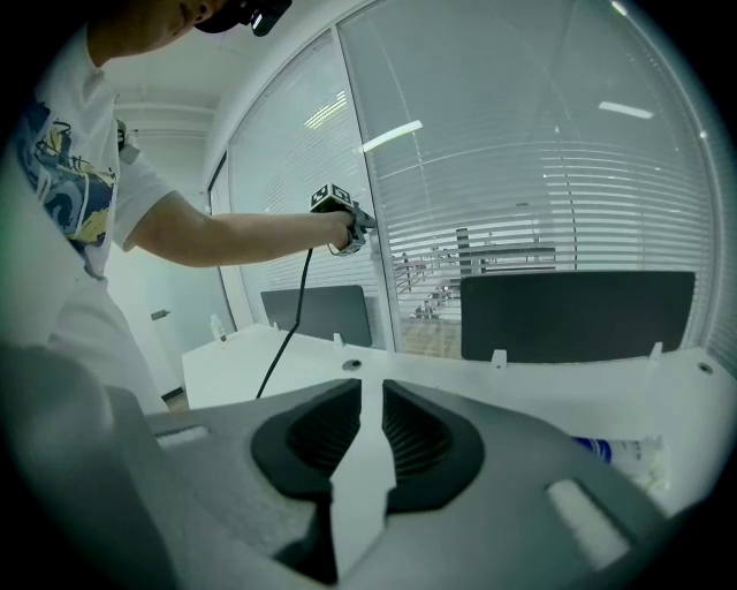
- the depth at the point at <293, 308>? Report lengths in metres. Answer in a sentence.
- The point at <293, 308> lies at roughly 0.843 metres from the camera.
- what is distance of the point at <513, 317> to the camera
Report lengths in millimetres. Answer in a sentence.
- From the lens, the point at <513, 317> is about 359 millimetres away.
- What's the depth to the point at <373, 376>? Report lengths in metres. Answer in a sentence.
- The point at <373, 376> is at a depth of 0.494 metres.
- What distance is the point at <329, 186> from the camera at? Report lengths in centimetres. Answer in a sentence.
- In camera coordinates, the point at <329, 186> has a depth of 35.4 centimetres.
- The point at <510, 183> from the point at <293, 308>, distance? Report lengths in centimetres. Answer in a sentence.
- From the point at <510, 183> to the point at <293, 308> it is 97.3 centimetres.
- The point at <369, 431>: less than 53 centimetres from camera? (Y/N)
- Y
